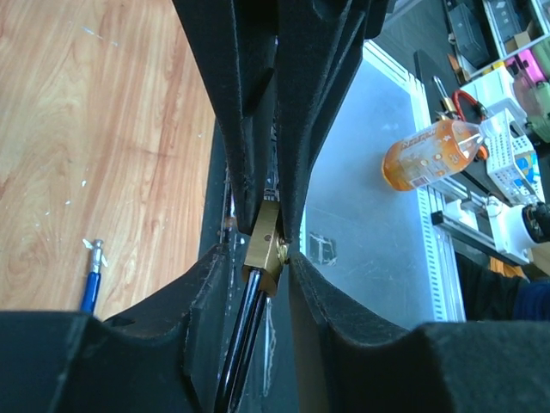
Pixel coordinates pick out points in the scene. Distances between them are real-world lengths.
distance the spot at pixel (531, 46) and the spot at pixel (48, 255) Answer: Best guess: 4514 millimetres.
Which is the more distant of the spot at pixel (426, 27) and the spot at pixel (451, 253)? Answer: The spot at pixel (426, 27) lies farther out.
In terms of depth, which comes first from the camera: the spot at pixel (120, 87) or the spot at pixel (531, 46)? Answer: The spot at pixel (120, 87) is closer.
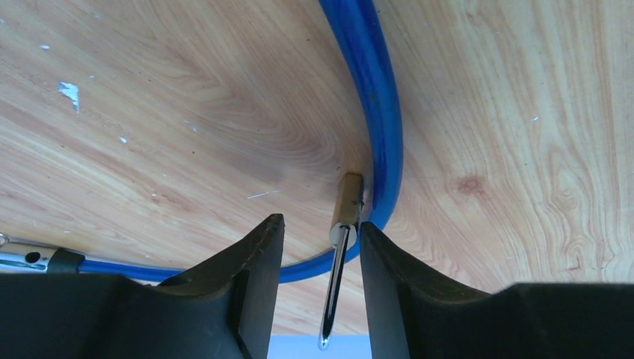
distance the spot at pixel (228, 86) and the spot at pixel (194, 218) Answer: Best guess: 125 millimetres.
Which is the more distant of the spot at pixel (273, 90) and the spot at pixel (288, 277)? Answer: The spot at pixel (288, 277) lies farther out.
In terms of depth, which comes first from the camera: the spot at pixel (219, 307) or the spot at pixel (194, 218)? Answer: The spot at pixel (219, 307) is closer.
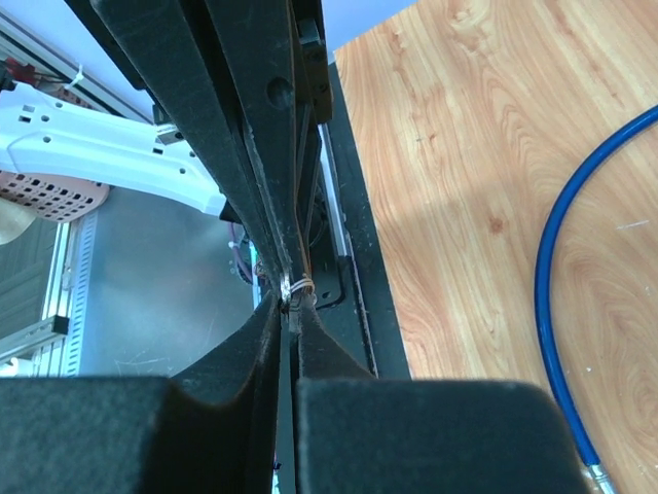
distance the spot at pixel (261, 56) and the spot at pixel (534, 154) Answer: Best guess: 376 millimetres.
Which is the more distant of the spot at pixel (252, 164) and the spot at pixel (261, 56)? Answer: The spot at pixel (252, 164) lies farther out.
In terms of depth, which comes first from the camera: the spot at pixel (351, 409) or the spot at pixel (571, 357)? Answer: The spot at pixel (351, 409) is closer.
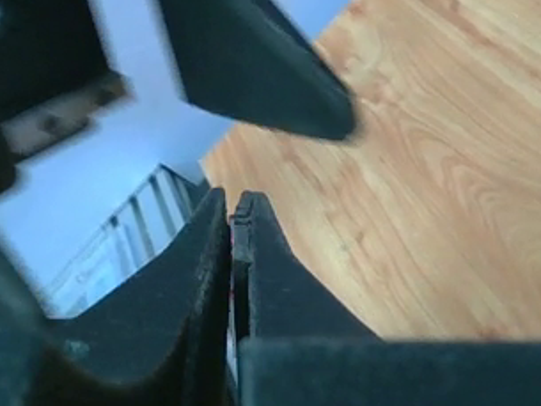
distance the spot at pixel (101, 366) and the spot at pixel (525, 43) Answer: Best guess: 505 millimetres.
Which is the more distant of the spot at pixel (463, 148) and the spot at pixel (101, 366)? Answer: The spot at pixel (463, 148) lies farther out.
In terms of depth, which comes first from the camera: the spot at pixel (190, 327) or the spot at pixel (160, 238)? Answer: The spot at pixel (190, 327) is closer.
